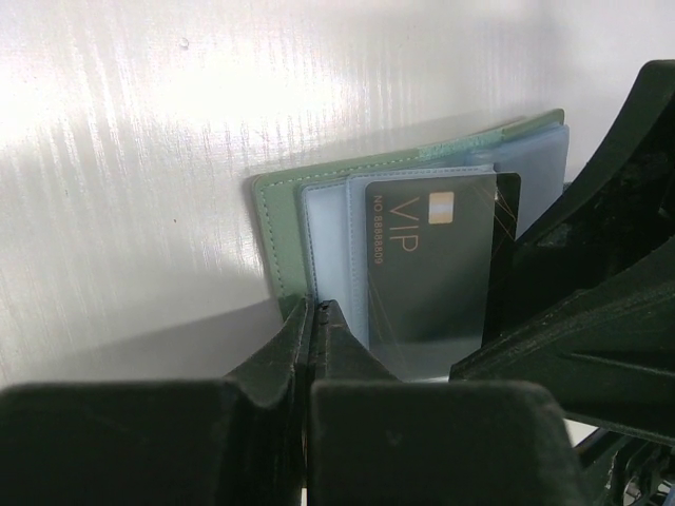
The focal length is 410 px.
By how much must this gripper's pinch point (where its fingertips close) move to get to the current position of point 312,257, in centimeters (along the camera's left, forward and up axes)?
(0.3, -0.5, 1.9)

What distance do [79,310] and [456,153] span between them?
5.33 inches

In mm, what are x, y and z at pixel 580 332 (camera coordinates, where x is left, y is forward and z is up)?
(-69, 118, -21)

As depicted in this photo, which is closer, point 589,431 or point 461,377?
point 461,377

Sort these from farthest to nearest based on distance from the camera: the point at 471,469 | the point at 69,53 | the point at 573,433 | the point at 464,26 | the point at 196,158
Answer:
the point at 573,433 > the point at 464,26 > the point at 196,158 > the point at 69,53 > the point at 471,469

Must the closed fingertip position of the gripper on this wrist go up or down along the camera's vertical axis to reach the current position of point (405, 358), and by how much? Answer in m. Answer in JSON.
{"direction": "down", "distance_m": 0.020}

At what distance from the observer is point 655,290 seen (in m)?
0.106

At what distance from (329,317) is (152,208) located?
2.41 inches

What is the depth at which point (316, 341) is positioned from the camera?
0.102 meters

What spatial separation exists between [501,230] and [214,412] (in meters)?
0.132

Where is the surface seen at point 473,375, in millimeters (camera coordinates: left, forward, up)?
(-42, 131, -38)

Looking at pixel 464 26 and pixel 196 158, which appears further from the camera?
pixel 464 26

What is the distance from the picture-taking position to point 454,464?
0.029m

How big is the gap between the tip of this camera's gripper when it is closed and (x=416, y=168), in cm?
6.2

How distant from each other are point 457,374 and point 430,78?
0.117 m

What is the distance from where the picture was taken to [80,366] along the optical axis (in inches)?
4.63

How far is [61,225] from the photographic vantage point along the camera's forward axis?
0.359ft

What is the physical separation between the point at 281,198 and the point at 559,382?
0.106m

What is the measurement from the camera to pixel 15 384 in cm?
11.0

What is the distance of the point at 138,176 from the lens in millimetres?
117

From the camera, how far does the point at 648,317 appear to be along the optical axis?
111 mm

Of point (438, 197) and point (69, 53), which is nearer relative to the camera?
point (69, 53)

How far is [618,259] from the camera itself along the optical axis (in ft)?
0.497

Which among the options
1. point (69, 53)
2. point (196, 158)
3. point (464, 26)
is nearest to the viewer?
point (69, 53)

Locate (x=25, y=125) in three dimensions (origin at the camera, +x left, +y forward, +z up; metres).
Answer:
(0.079, 0.102, 0.033)

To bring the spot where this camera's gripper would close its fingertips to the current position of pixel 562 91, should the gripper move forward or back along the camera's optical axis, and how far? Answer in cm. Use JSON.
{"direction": "forward", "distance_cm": 6.9}

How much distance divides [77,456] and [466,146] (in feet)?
0.508
